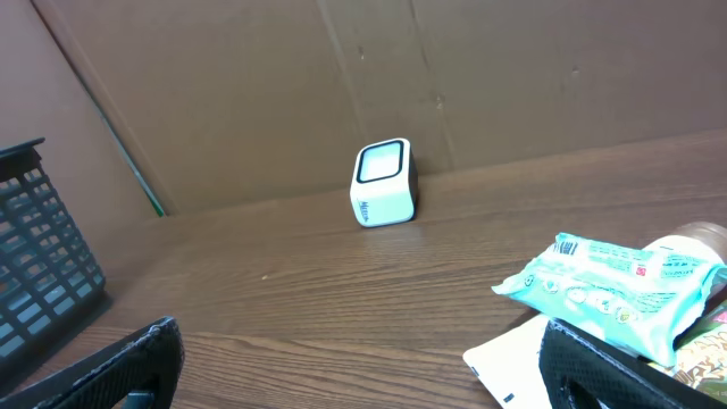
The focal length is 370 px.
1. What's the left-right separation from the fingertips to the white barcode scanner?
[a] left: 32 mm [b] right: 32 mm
b
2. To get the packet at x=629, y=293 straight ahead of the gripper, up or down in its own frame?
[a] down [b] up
a
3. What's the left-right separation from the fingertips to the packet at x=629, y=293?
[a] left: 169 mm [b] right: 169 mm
b
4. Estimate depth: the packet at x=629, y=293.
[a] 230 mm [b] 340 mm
a
